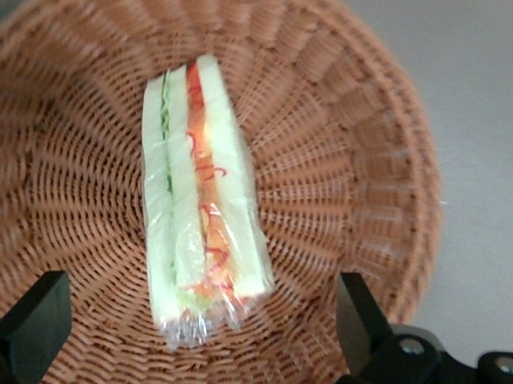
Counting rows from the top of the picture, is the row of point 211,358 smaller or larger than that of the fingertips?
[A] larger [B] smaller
[A]

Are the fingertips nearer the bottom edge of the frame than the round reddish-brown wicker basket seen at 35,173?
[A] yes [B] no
[A]

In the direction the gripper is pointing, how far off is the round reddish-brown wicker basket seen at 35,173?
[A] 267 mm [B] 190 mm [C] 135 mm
[C]

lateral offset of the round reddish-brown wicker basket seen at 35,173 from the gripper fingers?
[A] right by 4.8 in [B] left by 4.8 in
[B]

